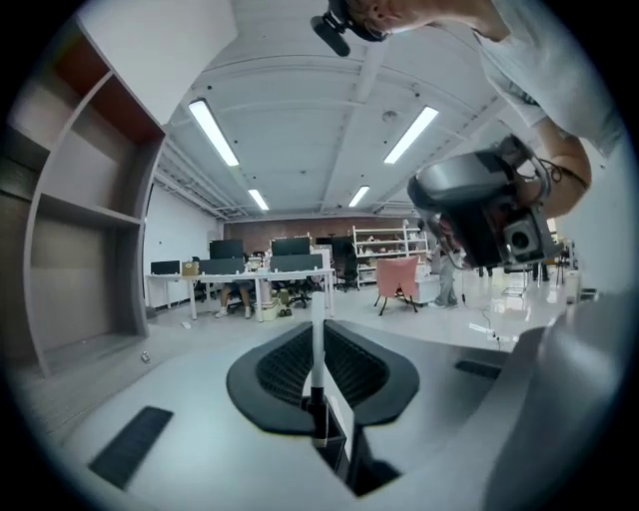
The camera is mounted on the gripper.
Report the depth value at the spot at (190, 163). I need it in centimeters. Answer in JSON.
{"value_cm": 194.3}
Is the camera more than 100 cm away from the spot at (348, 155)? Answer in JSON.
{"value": true}
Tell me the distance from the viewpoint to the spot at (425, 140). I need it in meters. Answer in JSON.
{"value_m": 1.997}
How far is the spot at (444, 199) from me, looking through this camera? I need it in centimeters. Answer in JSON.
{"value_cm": 8.1}
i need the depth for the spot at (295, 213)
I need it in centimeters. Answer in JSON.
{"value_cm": 465.0}
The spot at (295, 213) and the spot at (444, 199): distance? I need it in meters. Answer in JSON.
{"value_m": 4.790}
